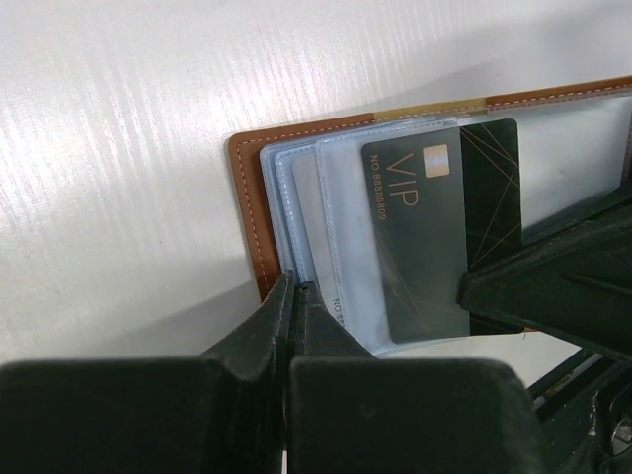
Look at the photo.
### How far are you from the wallet seen at (574, 127)? Measure from the fingertips.
approx 11.1 cm

### tcp to the black card seen at (444, 187) along the approach axis, how far
2.4 cm in the pointing direction.

### I need to line up with the black card seen at (444, 187). How far sideways?
Approximately 5.2 cm right.

### is the leather cover seen at (247, 143) left of the jaws
yes

### how far forward must the claw go to be level with the leather cover seen at (247, 143)
Roughly 3.6 cm.

